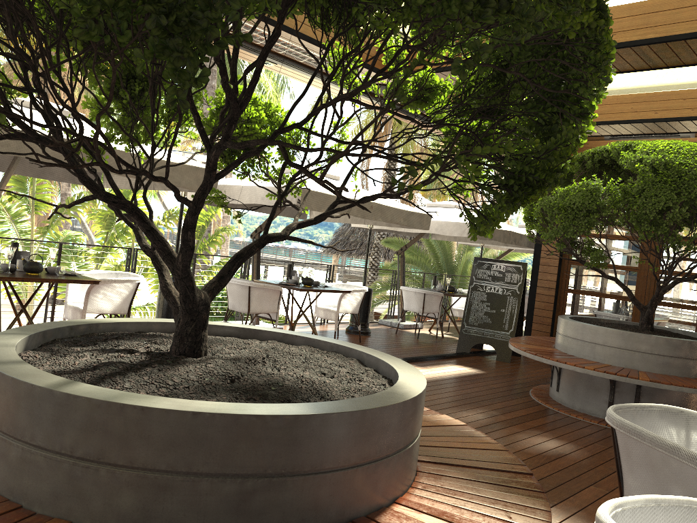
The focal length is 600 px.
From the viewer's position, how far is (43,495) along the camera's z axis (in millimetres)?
1595

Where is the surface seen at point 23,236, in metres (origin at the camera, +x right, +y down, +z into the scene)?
(-6.49, -0.27, 12.05)

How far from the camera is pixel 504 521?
1877mm

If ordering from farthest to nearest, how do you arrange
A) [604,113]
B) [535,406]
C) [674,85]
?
[674,85] > [604,113] > [535,406]

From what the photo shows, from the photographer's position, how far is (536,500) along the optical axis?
2.07 m

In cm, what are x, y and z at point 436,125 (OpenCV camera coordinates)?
(29, -42, 202)

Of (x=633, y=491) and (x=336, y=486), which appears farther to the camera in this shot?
(x=633, y=491)

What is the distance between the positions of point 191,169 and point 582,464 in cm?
388

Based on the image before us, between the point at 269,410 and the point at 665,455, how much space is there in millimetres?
1497

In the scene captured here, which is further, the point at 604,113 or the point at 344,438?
the point at 604,113

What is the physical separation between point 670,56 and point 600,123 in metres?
2.23

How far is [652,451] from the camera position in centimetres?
223

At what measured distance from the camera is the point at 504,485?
2193 mm

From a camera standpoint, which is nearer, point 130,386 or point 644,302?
point 130,386

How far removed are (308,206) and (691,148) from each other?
11.8 feet

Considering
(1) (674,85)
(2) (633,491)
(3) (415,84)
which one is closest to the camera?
(2) (633,491)

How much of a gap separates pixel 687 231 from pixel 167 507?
8.74 meters

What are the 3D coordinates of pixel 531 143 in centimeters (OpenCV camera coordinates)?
(59, -35, 195)

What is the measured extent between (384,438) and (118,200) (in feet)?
4.22

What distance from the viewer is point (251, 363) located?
7.37ft

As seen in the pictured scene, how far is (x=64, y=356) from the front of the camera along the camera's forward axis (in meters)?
2.15

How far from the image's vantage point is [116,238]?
1155cm

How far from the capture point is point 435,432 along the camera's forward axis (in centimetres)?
273
